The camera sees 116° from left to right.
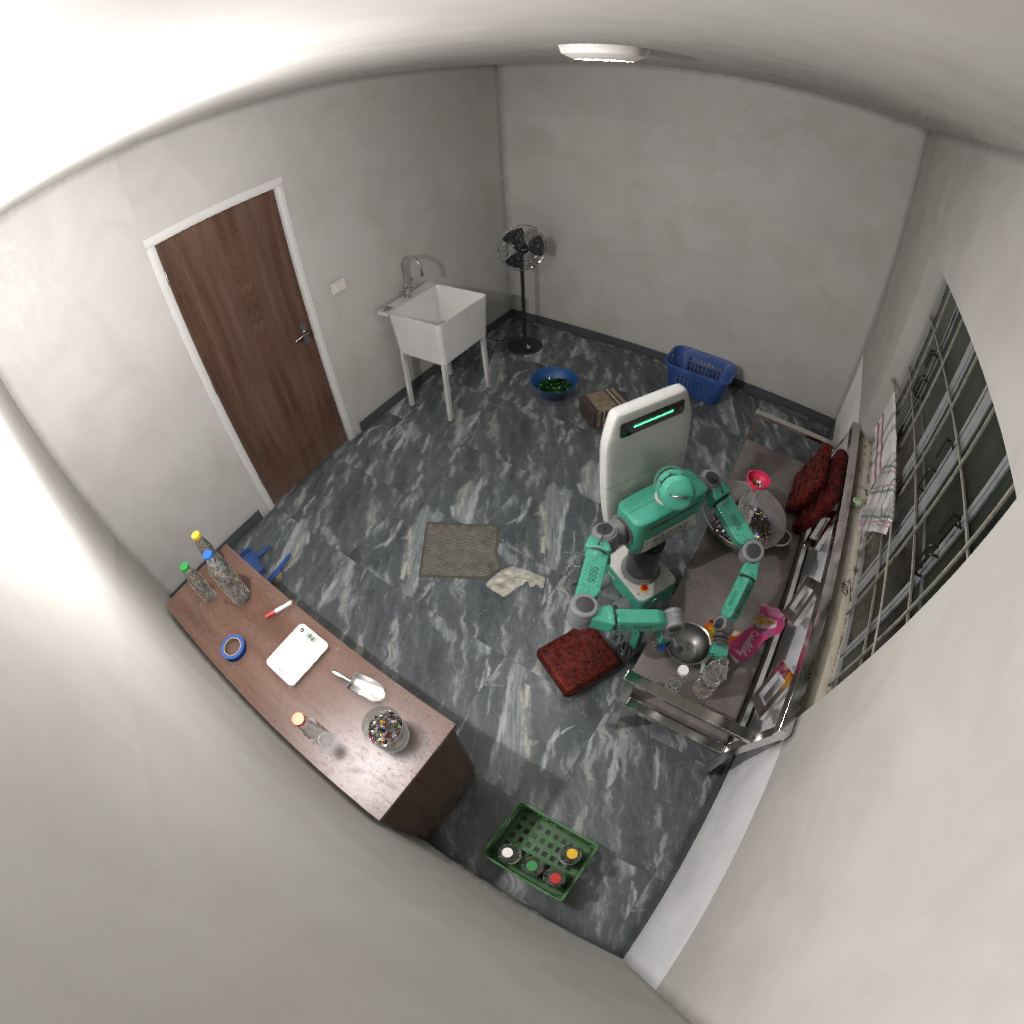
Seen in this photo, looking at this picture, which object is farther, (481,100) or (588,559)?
(481,100)

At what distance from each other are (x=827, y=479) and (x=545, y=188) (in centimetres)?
325.2

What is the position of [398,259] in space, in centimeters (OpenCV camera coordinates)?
(-83.4, -185.6, 334.5)

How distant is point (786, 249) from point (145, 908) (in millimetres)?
4137

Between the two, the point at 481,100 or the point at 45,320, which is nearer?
the point at 45,320

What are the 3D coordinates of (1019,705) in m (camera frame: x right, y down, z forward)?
(0.708, 0.270, 0.412)

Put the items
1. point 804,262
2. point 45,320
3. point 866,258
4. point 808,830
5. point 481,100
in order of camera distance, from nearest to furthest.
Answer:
point 808,830, point 45,320, point 866,258, point 804,262, point 481,100

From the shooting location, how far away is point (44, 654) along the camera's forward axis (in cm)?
33.1

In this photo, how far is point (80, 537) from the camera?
3.535 feet

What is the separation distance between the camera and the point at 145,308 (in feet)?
6.465

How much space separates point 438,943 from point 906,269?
3.512m

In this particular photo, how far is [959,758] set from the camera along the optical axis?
0.500 metres

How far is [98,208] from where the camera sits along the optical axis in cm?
149.1

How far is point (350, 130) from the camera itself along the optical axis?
2432 mm

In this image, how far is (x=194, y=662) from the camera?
134.1 centimetres

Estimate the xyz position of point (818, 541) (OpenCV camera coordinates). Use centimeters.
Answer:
(151.3, 14.6, 218.5)

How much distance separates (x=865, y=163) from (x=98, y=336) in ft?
15.010

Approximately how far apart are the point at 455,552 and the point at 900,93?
2.959m

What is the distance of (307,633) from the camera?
70.54 inches

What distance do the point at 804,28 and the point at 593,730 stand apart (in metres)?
2.551

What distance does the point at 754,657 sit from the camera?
6.680 ft

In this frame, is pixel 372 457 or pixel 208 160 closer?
pixel 208 160

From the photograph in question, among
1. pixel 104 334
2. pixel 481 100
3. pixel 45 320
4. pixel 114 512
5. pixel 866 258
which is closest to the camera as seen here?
pixel 45 320
